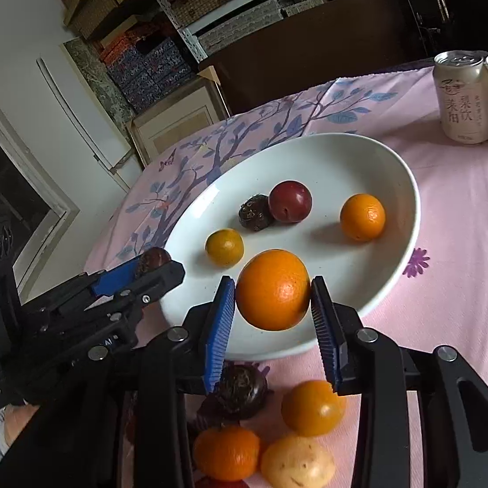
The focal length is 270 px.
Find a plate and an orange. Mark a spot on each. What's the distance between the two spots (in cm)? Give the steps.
Plate: pixel (338, 166), depth ≈ 28.4 cm
Orange: pixel (272, 292), depth ≈ 11.0 cm
Offset across the image ≈ 11.0 cm
Depth offset = 28.4 − 11.0 = 17.4 cm
Straight-line distance = √(offset across the image² + depth offset²) = √(11.0² + 17.4²) = 20.6 cm
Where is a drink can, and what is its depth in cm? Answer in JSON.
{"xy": [461, 76], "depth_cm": 18.3}
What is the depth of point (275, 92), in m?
1.079
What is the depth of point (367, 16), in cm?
75.1
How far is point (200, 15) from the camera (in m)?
0.896
